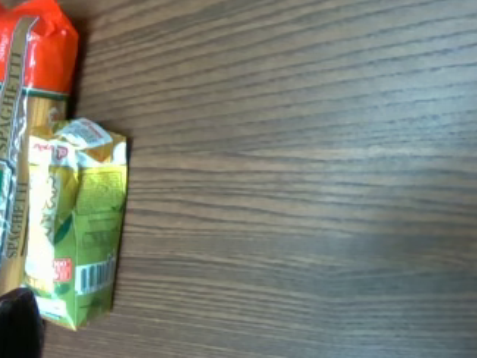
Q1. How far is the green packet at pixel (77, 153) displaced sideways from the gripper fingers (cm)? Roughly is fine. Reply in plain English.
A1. The lateral move that lines the hand up with the green packet at pixel (77, 153) is 13 cm left.

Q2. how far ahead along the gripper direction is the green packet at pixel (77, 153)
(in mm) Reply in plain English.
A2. In the pointing direction, the distance still to close between the jaws and the green packet at pixel (77, 153) is 212 mm.

